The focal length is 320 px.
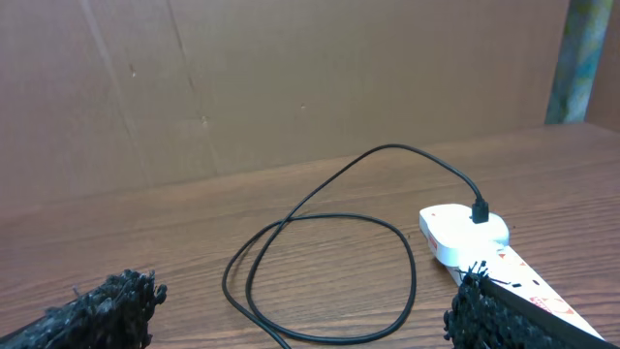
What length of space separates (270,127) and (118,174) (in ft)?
1.108

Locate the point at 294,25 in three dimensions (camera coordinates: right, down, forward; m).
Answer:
(-0.022, -0.251, 0.534)

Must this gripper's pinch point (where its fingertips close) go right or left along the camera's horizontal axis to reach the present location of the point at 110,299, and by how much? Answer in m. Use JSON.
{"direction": "left", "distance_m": 0.047}

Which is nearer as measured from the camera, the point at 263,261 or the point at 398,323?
the point at 398,323

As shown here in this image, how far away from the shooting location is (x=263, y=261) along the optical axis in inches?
15.88

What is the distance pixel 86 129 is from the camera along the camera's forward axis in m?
0.609

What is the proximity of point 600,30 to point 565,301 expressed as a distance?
0.519 meters

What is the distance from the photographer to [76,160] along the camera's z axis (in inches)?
25.09

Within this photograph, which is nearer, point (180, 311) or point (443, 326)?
point (443, 326)

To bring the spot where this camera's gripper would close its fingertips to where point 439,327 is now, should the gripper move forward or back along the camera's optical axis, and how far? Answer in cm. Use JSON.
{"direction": "forward", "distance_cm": 18.1}

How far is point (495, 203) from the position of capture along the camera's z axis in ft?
1.378

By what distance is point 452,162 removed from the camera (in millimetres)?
543

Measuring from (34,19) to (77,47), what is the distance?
0.071m

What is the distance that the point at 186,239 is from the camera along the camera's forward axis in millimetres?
484

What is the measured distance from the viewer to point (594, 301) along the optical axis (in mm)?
271

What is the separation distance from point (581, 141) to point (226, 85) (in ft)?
2.034

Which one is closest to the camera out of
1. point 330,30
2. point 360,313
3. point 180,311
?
point 360,313

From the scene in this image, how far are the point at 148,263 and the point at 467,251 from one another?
0.411 m

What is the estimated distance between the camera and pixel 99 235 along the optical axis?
0.555 metres

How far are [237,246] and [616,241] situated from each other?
1.429ft

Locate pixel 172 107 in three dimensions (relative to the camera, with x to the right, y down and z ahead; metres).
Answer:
(-0.253, -0.125, 0.592)

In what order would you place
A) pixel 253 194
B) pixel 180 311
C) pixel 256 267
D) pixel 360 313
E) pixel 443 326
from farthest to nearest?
pixel 253 194
pixel 256 267
pixel 180 311
pixel 360 313
pixel 443 326

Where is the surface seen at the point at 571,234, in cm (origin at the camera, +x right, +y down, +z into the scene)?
(29.2, 6.7, 34.5)

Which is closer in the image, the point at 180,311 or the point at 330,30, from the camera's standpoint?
the point at 180,311

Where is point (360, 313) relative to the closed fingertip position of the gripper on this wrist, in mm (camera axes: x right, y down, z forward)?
(53, 101, 210)

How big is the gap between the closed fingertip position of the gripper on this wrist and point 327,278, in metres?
0.275

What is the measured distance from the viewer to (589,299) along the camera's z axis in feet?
0.899
